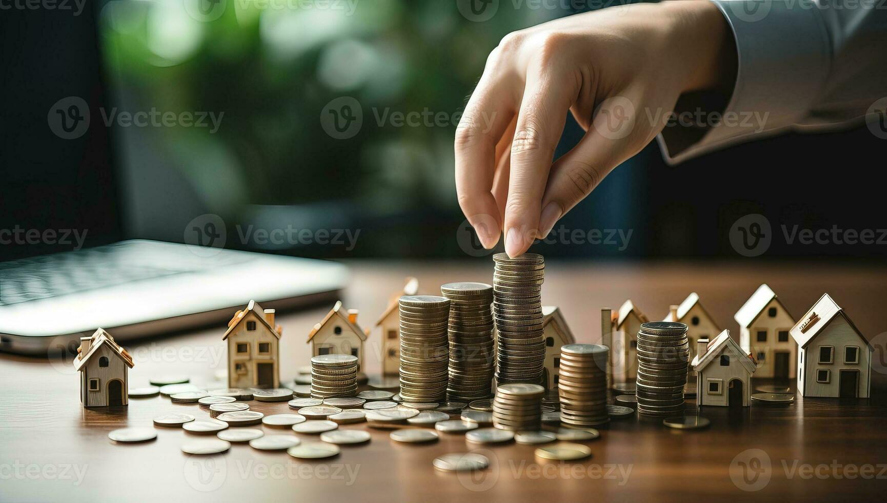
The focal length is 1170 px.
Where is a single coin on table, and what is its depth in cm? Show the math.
Pixel: (461, 462)
Edge pixels: (432, 463), (489, 461)
Apparent size = √((489 - 432)² + (463 - 461)²) = 57 px
Physical size ≈ 2.3 cm
Distance = focal length × physical size / apparent size = 1170 × 2.3 / 57 = 47.2 cm
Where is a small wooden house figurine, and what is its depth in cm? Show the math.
Pixel: (831, 353)
Edge pixels: (816, 301), (846, 397)
Apparent size = √((846 - 816)² + (397 - 301)²) = 101 px
Physical size ≈ 4.9 cm
Distance = focal length × physical size / apparent size = 1170 × 4.9 / 101 = 56.8 cm
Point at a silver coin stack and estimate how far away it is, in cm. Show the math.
Pixel: (519, 318)
Edge pixels: (517, 257), (520, 381)
Apparent size = √((520 - 517)² + (381 - 257)²) = 124 px
Physical size ≈ 5.9 cm
Distance = focal length × physical size / apparent size = 1170 × 5.9 / 124 = 55.7 cm
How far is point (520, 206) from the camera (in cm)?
56.2
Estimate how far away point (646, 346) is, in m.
0.541
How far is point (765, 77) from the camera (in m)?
0.653
